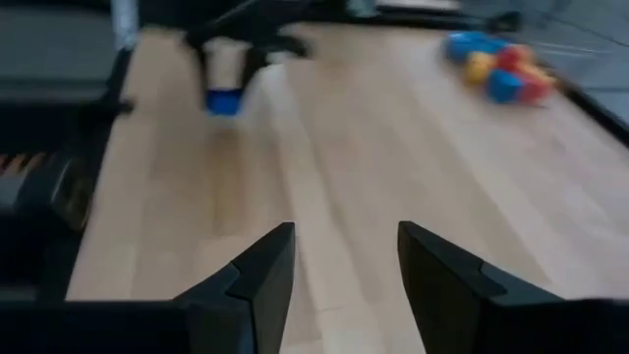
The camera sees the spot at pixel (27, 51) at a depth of 44.6 centimetres.
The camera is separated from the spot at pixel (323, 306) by 26.2 centimetres.
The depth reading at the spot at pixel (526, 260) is 32.3 centimetres.
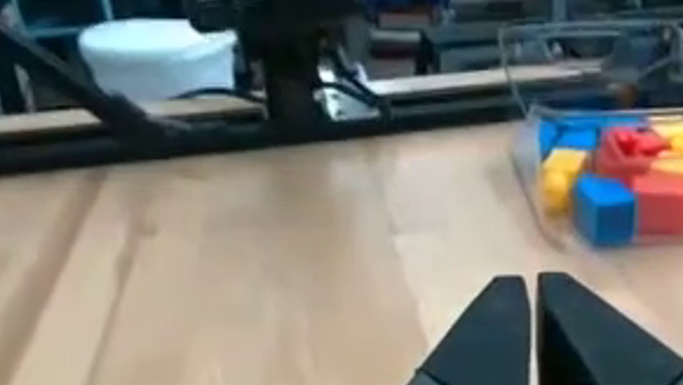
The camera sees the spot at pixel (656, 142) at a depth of 57.0 centimetres.
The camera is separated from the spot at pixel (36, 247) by 61.1 centimetres.
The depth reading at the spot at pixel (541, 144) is 61.0 centimetres.
